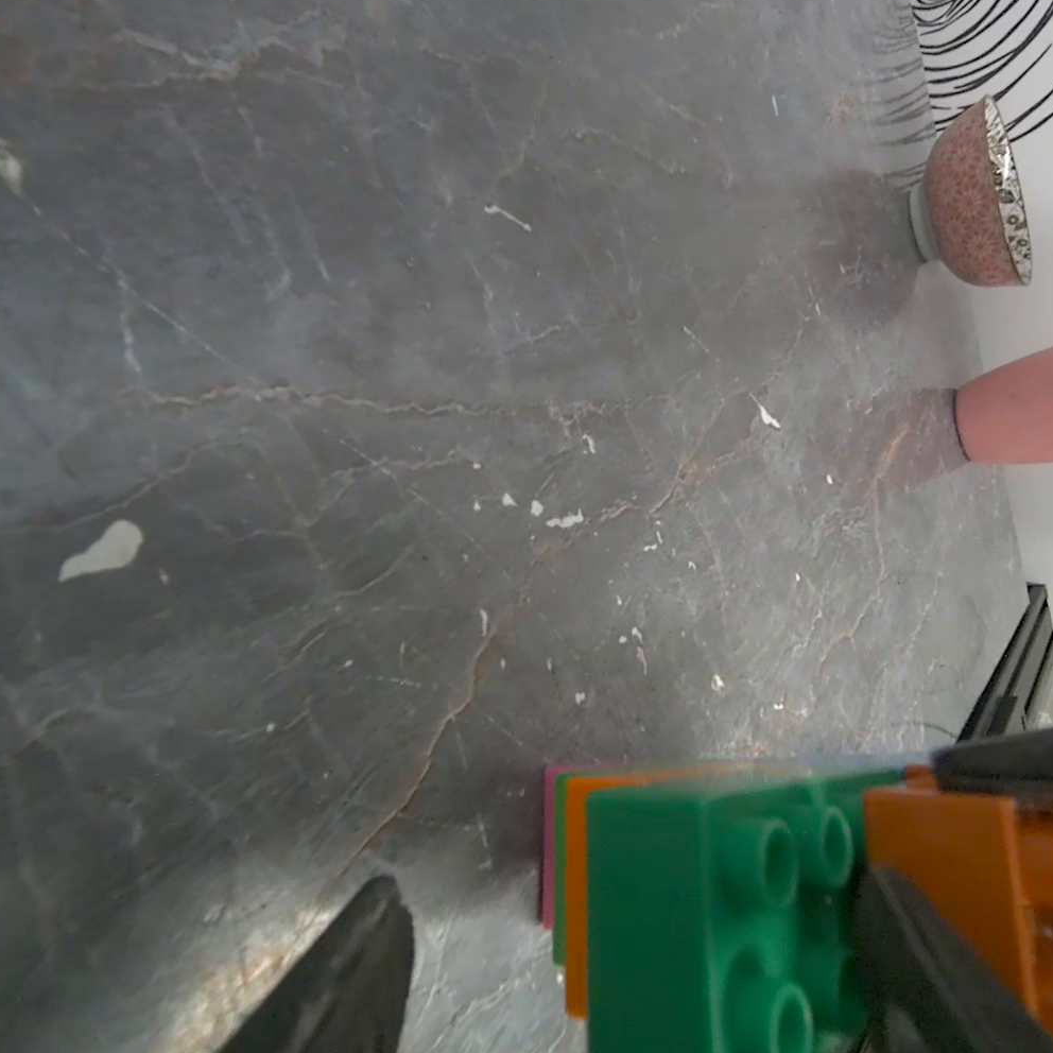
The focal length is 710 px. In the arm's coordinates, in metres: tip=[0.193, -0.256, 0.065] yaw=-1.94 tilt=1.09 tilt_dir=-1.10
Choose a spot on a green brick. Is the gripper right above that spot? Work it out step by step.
Green brick: at (692, 952)
Where the gripper would land: (626, 895)
Error right in the picture ≈ -0.006 m (measured in the arm's xy plane; from this camera angle, the point appears right of the landing spot)
Error up in the picture ≈ -0.002 m
Picture right, in the arm's axes = (cos(yaw), sin(yaw)) = (cos(-1.94), sin(-1.94)) = (-0.361, -0.933)
Picture up, in the arm's axes = (-sin(yaw), cos(yaw)) = (0.933, -0.361)
Move = error right × picture right + error up × picture up = -0.006 × (-0.361, -0.933) + (-0.002) × (0.933, -0.361) = (0.000, 0.006) m
Target = tip + move = (0.193, -0.256) + (0.000, 0.006) = (0.193, -0.250) m
Distance to move = √(0.000² + 0.006²) = 0.006 m
Lined up (within 0.02 m)? 0.006 < 0.02, so yes
